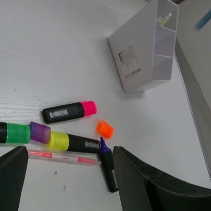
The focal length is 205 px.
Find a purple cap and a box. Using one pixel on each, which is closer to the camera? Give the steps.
Purple cap: pixel (40, 132), depth ≈ 28.8 cm
Box: pixel (146, 47), depth ≈ 40.2 cm
Compare the depths: 28.8 < 40.2
Closer to the camera: purple cap
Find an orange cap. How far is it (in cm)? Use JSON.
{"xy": [105, 128], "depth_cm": 37.7}
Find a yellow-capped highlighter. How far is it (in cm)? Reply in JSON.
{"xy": [71, 142], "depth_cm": 31.5}
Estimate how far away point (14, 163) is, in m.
0.119
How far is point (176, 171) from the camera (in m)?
0.522
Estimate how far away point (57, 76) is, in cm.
35.3
